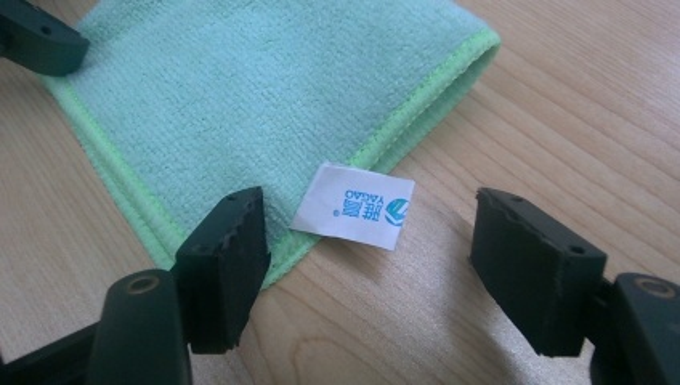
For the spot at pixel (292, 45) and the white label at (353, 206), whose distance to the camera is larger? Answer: spot at pixel (292, 45)
